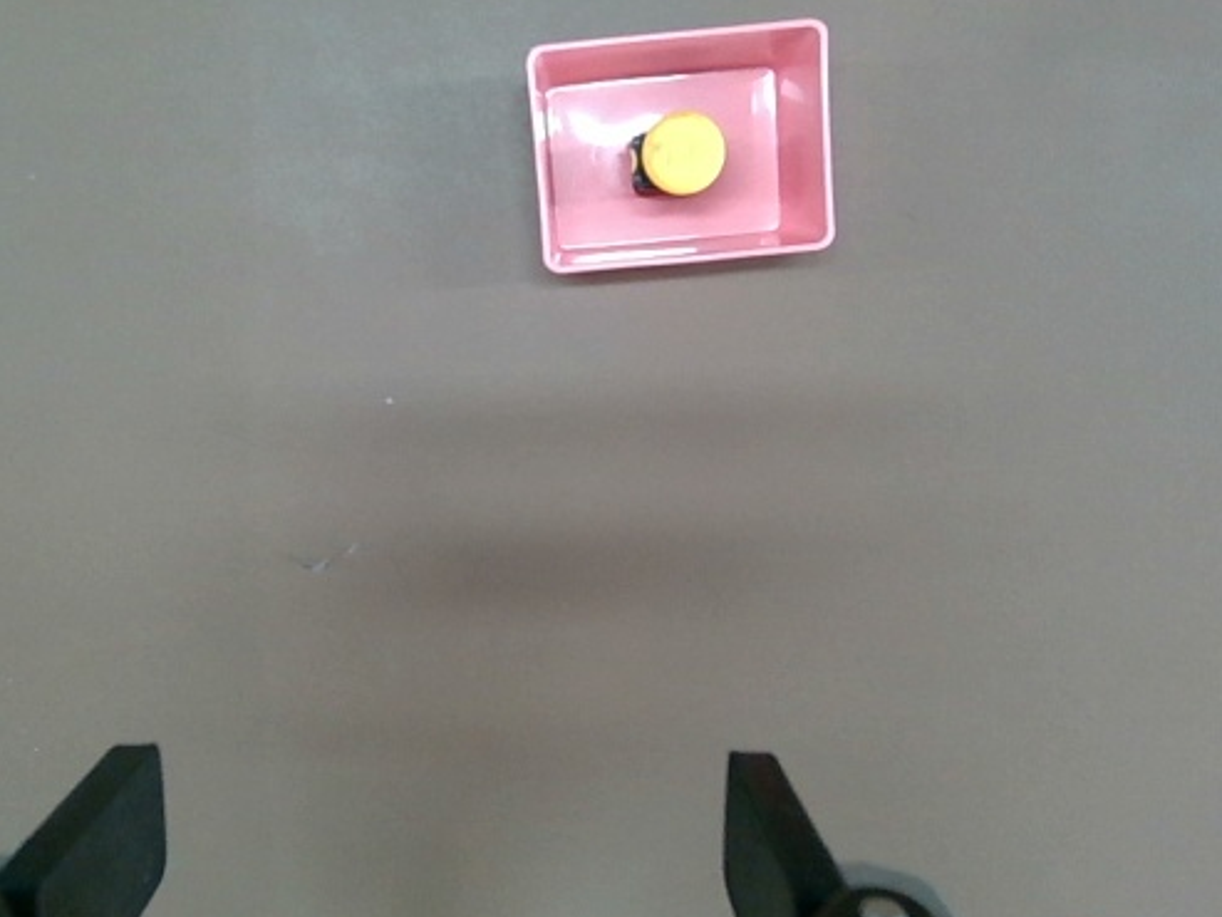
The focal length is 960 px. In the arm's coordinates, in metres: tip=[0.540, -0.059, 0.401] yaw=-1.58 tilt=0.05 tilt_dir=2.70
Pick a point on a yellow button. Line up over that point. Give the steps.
Yellow button: at (685, 149)
Going straight down, the gripper lands at: (507, 415)
Gap right in the image ≈ 0.087 m
Gap up in the image ≈ 0.141 m
Image right, in the arm's axes = (cos(yaw), sin(yaw)) = (cos(-1.58), sin(-1.58)) = (-0.009, -1.000)
Image up, in the arm's axes = (-sin(yaw), cos(yaw)) = (1.000, -0.009)
Move = gap right · image right + gap up · image up = 0.087 · (-0.009, -1.000) + 0.141 · (1.000, -0.009) = (0.140, -0.088) m
New position = tip + move = (0.540, -0.059) + (0.140, -0.088) = (0.680, -0.147) m
Length of the move = √(0.140² + (-0.088)²) = 0.165 m
Lined up to begin with (within 0.02 m)? 0.165 ≥ 0.02, so no
